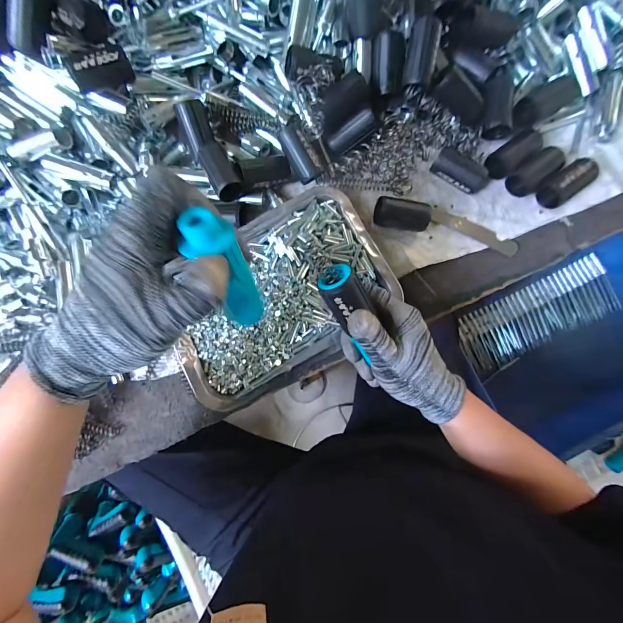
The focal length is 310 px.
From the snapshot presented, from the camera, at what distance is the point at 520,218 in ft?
1.31

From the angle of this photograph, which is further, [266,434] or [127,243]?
[266,434]

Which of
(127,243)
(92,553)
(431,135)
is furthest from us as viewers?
(92,553)

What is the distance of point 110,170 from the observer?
0.39 metres

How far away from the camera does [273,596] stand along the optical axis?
201 millimetres

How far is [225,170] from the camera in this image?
0.36 meters

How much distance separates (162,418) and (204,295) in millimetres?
270

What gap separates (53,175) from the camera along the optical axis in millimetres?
368

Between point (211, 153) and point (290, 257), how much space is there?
14.8 centimetres

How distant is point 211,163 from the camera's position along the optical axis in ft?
1.16

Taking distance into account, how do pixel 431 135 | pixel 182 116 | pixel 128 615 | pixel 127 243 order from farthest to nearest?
pixel 128 615 > pixel 431 135 > pixel 182 116 > pixel 127 243

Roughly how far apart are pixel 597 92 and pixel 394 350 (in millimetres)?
436

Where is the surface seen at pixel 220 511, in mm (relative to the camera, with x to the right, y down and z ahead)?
(-133, 291, 458)

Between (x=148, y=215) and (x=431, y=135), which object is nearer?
(x=148, y=215)

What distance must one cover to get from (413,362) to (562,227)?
298 mm

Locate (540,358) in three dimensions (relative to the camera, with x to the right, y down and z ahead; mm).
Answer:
(475, 98, 652)

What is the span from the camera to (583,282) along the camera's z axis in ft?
2.05

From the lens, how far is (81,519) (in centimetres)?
67.4

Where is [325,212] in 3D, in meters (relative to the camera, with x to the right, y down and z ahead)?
(0.017, -0.119, 0.378)

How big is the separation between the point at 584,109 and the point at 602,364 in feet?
1.56

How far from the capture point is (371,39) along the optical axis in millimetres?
364

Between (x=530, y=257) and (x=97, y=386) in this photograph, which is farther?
(x=530, y=257)

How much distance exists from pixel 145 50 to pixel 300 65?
17.6 centimetres
